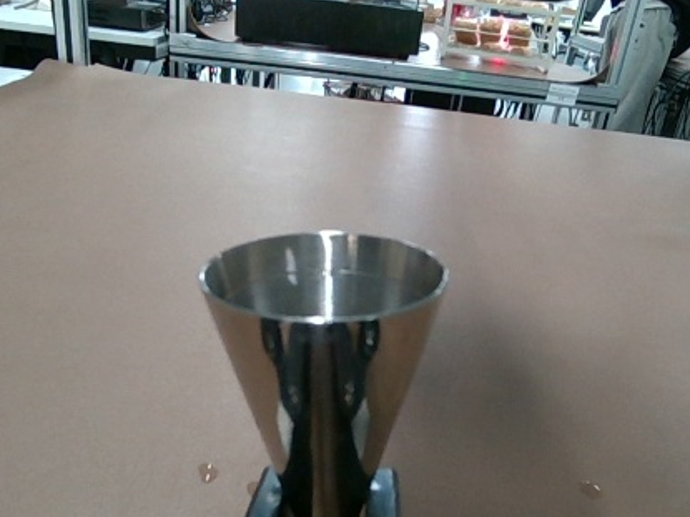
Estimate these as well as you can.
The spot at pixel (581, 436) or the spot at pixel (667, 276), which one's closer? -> the spot at pixel (581, 436)
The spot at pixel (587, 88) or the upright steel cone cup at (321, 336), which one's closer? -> the upright steel cone cup at (321, 336)
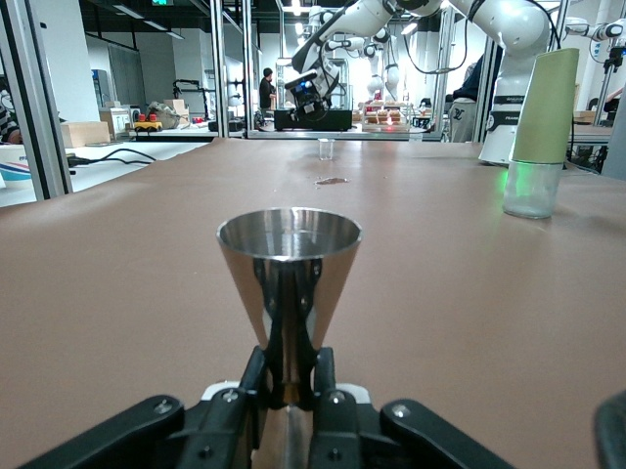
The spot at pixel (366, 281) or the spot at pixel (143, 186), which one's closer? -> the spot at pixel (366, 281)
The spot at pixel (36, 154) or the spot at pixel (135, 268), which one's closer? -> the spot at pixel (135, 268)
